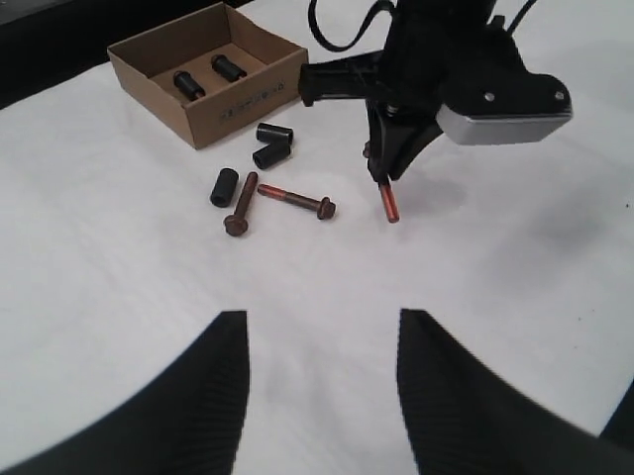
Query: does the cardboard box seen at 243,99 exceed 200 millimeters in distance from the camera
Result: yes
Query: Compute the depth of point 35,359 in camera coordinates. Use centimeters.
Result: 33.0 centimeters
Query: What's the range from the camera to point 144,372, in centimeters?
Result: 32.5 centimeters
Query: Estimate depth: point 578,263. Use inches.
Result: 15.6 inches
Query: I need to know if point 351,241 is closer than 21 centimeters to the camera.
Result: no
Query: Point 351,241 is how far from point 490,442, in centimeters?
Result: 34.5 centimeters
